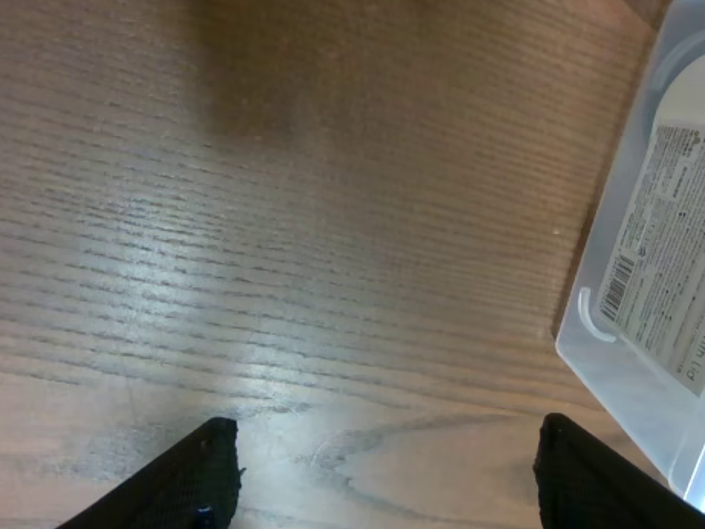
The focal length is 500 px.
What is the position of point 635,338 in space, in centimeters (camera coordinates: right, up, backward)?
(10.1, -2.7, -17.1)

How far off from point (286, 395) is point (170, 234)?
3.36 inches

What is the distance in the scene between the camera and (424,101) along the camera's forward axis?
0.596 feet

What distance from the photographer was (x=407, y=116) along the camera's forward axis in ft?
0.600

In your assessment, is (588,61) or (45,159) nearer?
(45,159)

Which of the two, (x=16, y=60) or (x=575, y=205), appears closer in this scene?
(x=16, y=60)

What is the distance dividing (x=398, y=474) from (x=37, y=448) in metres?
0.160

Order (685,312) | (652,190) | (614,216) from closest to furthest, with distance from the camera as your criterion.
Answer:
(685,312) < (652,190) < (614,216)

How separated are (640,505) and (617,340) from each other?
13.8 centimetres

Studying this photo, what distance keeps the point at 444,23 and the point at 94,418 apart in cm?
20.2

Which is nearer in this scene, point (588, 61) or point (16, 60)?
point (16, 60)

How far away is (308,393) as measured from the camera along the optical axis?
0.725 feet

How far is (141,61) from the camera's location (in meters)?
0.160

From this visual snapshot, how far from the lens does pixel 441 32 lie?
0.569ft

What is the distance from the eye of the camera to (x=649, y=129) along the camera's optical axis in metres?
0.196

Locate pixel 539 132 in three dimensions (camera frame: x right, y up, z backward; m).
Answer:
(0.075, 0.053, -0.195)

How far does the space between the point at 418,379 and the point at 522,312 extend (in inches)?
2.28

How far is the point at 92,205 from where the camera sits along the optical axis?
0.174m

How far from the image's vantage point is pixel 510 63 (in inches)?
7.17

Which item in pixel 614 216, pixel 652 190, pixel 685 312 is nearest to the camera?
pixel 685 312

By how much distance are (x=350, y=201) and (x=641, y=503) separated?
0.483 feet

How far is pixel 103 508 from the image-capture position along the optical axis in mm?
63

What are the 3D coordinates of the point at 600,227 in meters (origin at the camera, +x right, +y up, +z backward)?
(0.109, 0.016, -0.211)
